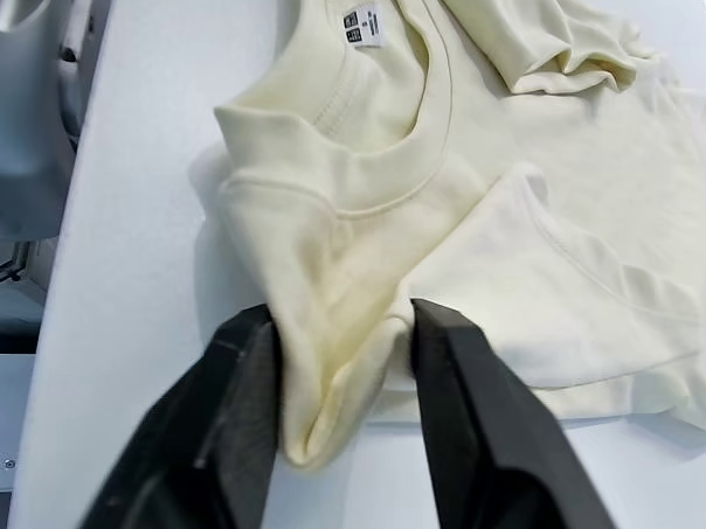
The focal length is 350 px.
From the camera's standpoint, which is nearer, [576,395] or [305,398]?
[305,398]

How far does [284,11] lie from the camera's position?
12.1cm

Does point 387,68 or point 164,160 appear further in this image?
point 387,68

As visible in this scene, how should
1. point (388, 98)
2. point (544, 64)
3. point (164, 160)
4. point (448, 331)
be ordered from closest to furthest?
1. point (448, 331)
2. point (164, 160)
3. point (388, 98)
4. point (544, 64)

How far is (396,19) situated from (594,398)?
7.26 inches

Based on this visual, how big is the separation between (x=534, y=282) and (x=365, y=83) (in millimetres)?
104

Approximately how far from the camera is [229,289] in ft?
0.288

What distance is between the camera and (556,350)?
0.453ft

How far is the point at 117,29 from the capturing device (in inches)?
3.94

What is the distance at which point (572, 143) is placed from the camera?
20.9cm

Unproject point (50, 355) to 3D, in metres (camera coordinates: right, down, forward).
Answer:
(-0.064, 0.020, 0.075)

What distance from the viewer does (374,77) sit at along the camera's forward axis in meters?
0.139

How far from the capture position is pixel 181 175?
0.095 m

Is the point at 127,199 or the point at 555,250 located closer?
the point at 127,199

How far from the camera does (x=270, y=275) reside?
0.280 ft

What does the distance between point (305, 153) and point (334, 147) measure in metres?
0.012

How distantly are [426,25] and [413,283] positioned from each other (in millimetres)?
121

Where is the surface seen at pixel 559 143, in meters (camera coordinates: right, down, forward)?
(0.115, -0.068, 0.202)

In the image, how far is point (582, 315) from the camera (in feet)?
0.510

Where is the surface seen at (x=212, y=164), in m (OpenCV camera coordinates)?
(-0.038, -0.027, 0.098)

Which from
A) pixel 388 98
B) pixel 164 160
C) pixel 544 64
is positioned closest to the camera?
pixel 164 160

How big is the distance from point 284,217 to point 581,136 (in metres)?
0.207

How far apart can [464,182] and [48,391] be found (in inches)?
5.78
